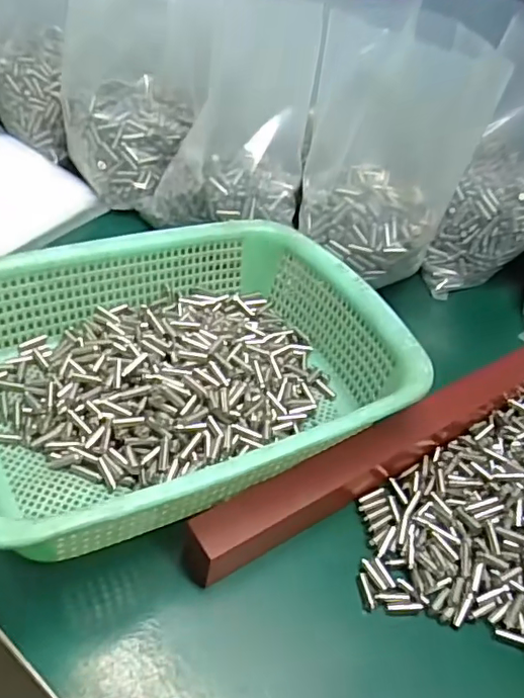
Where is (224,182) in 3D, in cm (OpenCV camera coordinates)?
(-3.2, -14.2, 48.7)

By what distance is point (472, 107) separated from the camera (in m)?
0.475

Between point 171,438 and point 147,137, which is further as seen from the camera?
point 147,137

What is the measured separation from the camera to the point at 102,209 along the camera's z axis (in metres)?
0.572

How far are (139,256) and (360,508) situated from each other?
24.4cm

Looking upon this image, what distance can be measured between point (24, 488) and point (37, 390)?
0.238 ft

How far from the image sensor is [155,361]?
1.242 feet

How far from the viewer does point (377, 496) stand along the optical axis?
0.379 metres

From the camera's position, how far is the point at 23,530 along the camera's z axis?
0.246 m

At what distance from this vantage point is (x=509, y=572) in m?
0.342

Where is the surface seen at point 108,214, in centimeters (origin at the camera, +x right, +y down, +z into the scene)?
(-15.3, -13.4, 57.0)

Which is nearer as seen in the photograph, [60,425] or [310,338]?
[60,425]

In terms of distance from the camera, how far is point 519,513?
1.168ft

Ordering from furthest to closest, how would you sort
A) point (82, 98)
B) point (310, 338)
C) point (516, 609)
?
point (82, 98), point (310, 338), point (516, 609)

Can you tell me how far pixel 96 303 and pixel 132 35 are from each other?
0.288 metres

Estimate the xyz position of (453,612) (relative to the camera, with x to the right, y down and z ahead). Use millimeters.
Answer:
(111, 153, 329)

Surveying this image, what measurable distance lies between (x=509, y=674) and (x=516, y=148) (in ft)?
1.508

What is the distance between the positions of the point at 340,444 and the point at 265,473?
5.6 centimetres

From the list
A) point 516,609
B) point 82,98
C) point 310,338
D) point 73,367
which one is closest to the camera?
point 516,609

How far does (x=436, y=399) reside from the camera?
0.399 meters

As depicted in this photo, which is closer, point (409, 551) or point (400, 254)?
point (409, 551)

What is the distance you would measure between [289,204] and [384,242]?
0.326 feet

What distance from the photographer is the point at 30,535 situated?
0.803ft
